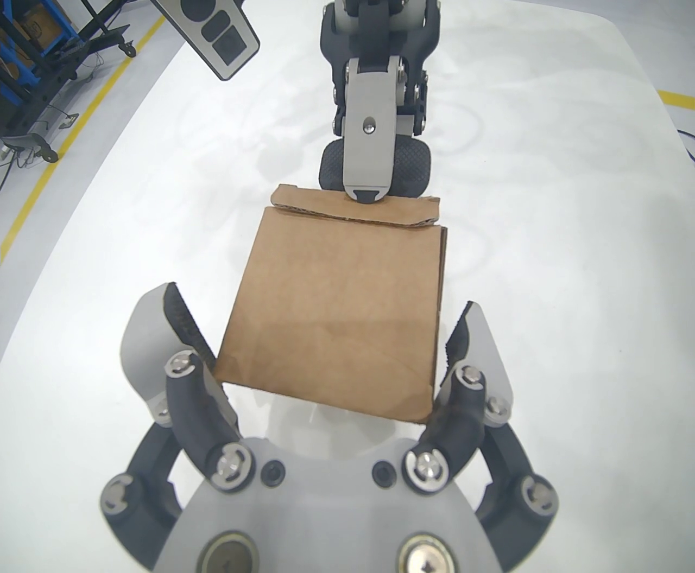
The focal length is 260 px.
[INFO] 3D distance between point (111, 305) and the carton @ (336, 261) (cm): 20.8
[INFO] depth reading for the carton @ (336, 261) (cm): 10.8
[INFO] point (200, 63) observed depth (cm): 31.5
